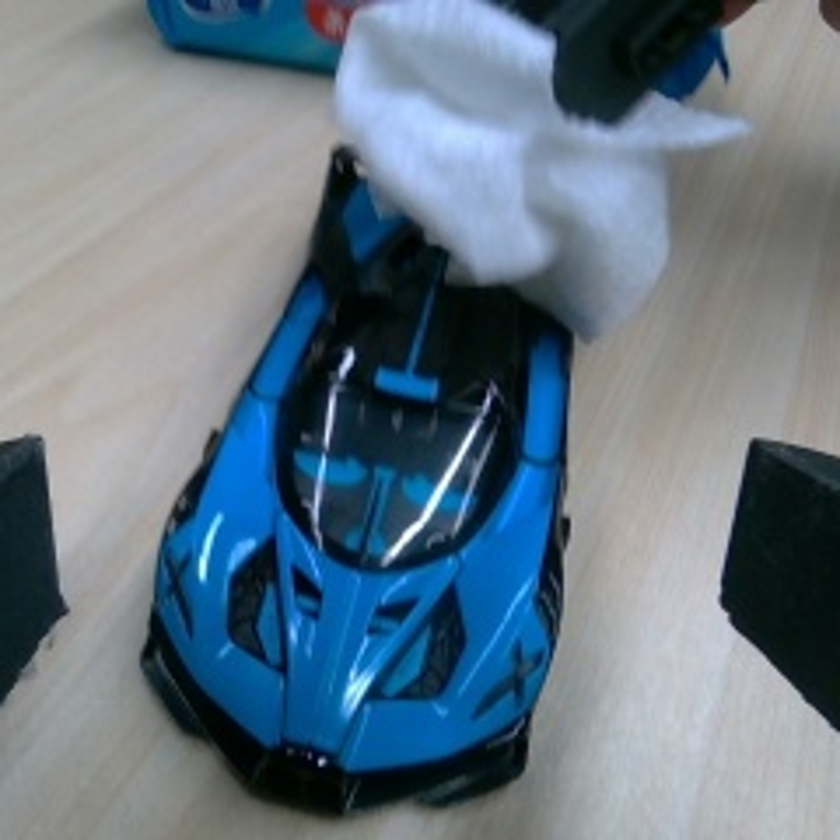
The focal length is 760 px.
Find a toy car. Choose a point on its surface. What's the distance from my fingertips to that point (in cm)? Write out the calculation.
Where the fingertips would meet: pixel (386, 470), depth ~ 11.4 cm
Toy car: pixel (351, 649), depth ~ 11.9 cm
Ahead = object depth - fingertip depth = 11.9 - 11.4 = 0.5 cm
Right of the fingertips ~ -0.5 cm
Down from the fingertips ~ 2.9 cm
Total distance = sqrt(ahead**2 + right**2 + down**2) = sqrt(0.5**2 + (-0.5)**2 + 2.9**2) = 3.0 cm
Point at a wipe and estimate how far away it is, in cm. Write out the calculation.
Pixel: (530, 183)
Opposite edges: (338, 78), (665, 230)
Size in the image = sqrt((665 - 338)**2 + (230 - 78)**2) = 361 px
Actual size ~ 6.7 cm
Depth = focal length * actual size / size in the image = 760 * 6.7 / 361 = 14.1 cm
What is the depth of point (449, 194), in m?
0.13
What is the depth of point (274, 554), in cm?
12.8
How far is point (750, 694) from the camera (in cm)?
13.8
